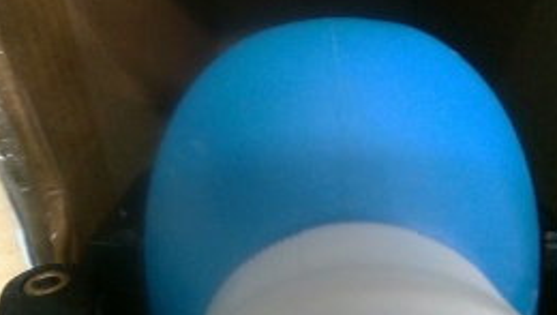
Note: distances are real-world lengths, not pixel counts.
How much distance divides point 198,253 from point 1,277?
0.888 feet

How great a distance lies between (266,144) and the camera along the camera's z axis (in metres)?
0.071

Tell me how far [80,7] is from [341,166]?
6.2 centimetres

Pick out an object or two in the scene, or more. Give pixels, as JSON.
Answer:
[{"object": "brown cardboard walls", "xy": [84, 82]}]

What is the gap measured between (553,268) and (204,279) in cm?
5.9

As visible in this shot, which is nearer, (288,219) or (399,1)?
(288,219)

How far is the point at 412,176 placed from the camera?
71 millimetres

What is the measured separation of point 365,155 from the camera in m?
0.070

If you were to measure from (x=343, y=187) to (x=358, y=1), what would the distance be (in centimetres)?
16.5

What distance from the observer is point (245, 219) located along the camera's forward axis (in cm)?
7.1

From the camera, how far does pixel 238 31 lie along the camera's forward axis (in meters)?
0.221

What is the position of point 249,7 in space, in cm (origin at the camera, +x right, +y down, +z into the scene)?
(-1.3, -6.9, 21.7)

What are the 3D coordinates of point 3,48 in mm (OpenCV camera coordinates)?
(-40, -16, 67)

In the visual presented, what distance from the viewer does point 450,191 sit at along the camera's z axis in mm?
72

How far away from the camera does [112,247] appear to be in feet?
0.253

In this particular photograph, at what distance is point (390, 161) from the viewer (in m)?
0.071
